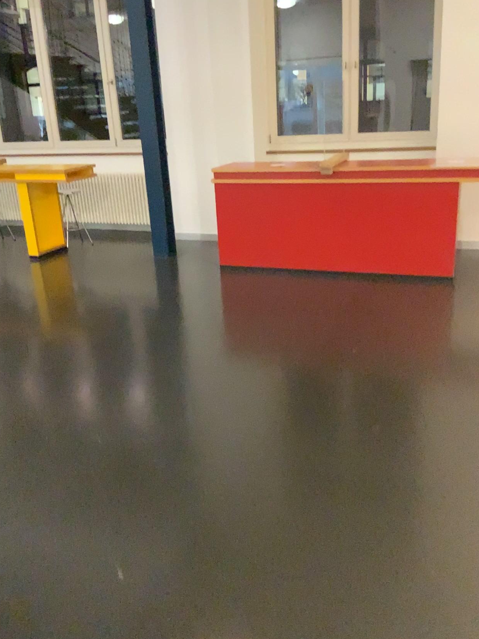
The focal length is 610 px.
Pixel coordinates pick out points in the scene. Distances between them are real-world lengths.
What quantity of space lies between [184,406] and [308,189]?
2506mm

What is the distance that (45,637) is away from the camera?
1.80m

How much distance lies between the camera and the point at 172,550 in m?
2.11

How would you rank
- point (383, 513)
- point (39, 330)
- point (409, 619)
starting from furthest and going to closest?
point (39, 330)
point (383, 513)
point (409, 619)

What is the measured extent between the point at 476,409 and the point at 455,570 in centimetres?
111

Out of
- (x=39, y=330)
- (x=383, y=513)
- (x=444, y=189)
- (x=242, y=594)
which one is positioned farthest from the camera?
(x=444, y=189)

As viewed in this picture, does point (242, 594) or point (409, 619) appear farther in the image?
point (242, 594)

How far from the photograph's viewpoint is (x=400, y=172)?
4.67m

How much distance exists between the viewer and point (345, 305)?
172 inches

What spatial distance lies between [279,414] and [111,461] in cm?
81

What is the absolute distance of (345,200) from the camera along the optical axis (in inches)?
193

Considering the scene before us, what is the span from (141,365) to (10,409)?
0.75 metres

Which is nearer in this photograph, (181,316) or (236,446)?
(236,446)

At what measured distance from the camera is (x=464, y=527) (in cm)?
212

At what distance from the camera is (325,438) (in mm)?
2721

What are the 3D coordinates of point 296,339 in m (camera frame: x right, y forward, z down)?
(0.36, 3.80, 0.12)

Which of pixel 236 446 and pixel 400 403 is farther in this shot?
pixel 400 403

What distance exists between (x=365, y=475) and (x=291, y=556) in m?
0.54

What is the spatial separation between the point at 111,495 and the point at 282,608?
0.87 m

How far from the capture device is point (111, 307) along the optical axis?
14.9ft

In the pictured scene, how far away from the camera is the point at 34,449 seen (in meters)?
2.77

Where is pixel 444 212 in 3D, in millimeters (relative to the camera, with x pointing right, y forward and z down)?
(1570, 4650, -820)

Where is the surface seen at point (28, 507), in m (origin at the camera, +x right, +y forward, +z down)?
(-0.81, 2.39, 0.72)
